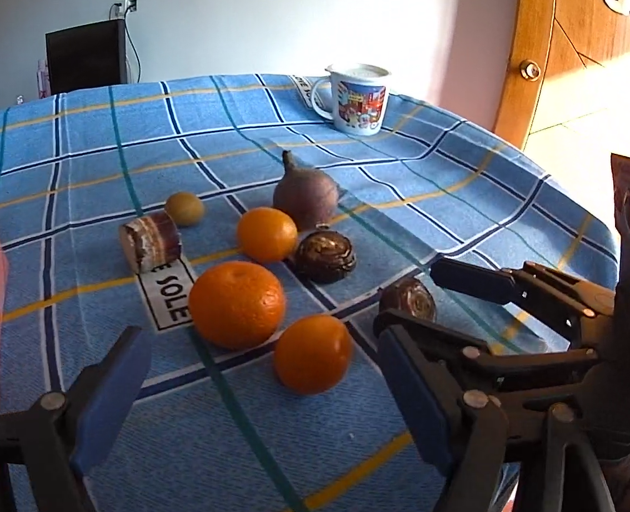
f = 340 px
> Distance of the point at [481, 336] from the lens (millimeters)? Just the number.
193
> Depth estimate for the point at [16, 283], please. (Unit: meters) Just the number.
0.157
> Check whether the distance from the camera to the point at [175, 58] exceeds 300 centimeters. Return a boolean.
false
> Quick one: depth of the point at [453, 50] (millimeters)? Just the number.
918
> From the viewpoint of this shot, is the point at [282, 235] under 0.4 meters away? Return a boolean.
true
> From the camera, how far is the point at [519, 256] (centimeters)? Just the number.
27.9
